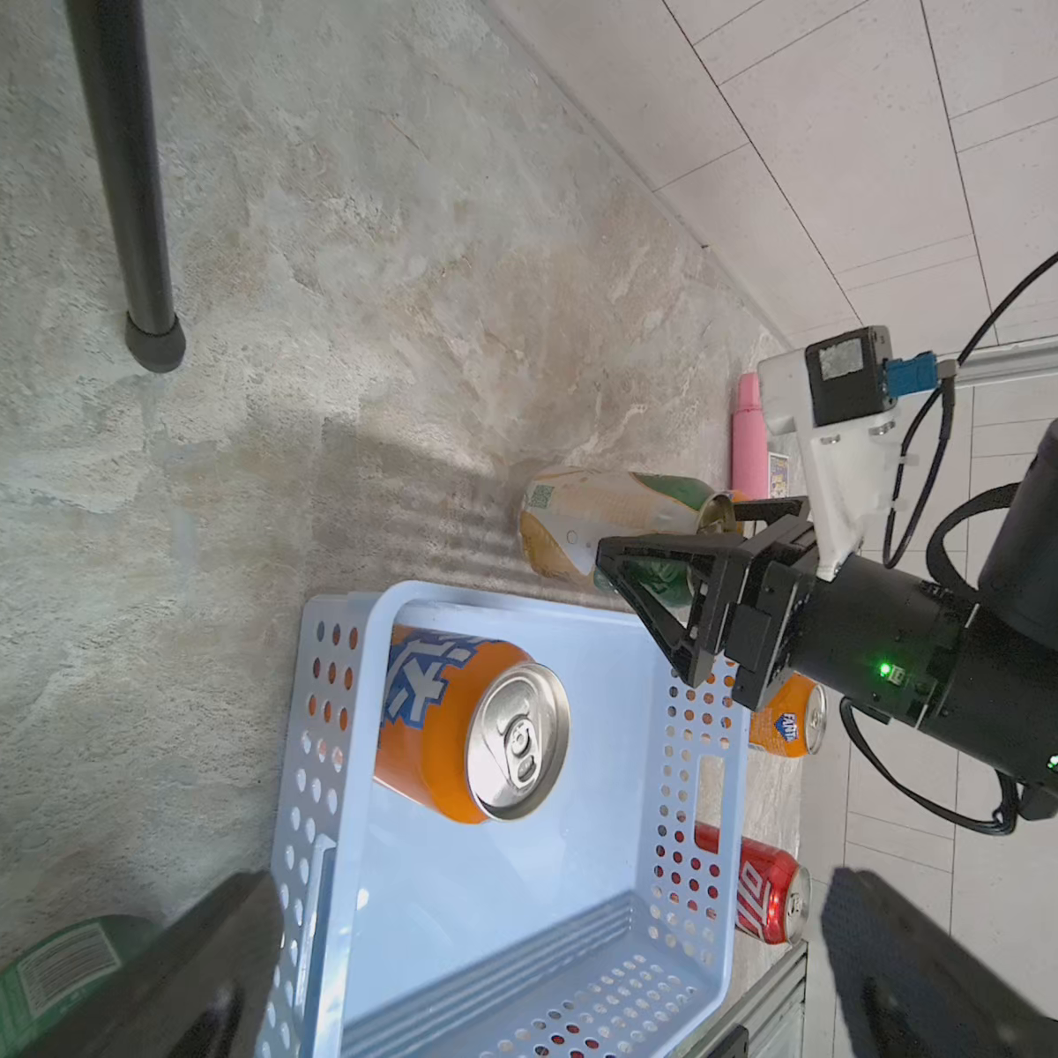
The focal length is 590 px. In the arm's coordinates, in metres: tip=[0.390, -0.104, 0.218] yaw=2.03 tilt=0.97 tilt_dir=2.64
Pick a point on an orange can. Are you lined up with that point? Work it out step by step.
Orange can: pixel (471, 755)
Where the gripper would land if lowered vertically: (149, 706)
Gap right in the image ~ 0.063 m
Gap up in the image ~ -0.011 m
Image right, in the arm's axes = (cos(yaw), sin(yaw)) = (cos(2.03), sin(2.03)) = (-0.443, 0.896)
Image up, in the arm's axes = (-sin(yaw), cos(yaw)) = (-0.896, -0.443)
Move = gap right * image right + gap up * image up = 0.063 * (-0.443, 0.896) + (-0.011) * (-0.896, -0.443) = (-0.018, 0.061) m
Goal = tip + move = (0.390, -0.104) + (-0.018, 0.061) = (0.372, -0.043) m
Distance to move = sqrt((-0.018)**2 + 0.061**2) = 0.064 m
Lined up (within 0.02 m)? 0.064 >= 0.02, so no
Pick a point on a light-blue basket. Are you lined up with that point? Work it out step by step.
Light-blue basket: pixel (541, 935)
Where the gripper would land if lowered vertically: (149, 706)
Gap right in the image ~ 0.227 m
Gap up in the image ~ -0.181 m
Image right, in the arm's axes = (cos(yaw), sin(yaw)) = (cos(2.03), sin(2.03)) = (-0.443, 0.896)
Image up, in the arm's axes = (-sin(yaw), cos(yaw)) = (-0.896, -0.443)
Move = gap right * image right + gap up * image up = 0.227 * (-0.443, 0.896) + (-0.181) * (-0.896, -0.443) = (0.062, 0.284) m
Goal = tip + move = (0.390, -0.104) + (0.062, 0.284) = (0.452, 0.180) m
Distance to move = sqrt(0.062**2 + 0.284**2) = 0.291 m
Lined up (within 0.02 m)? 0.291 >= 0.02, so no
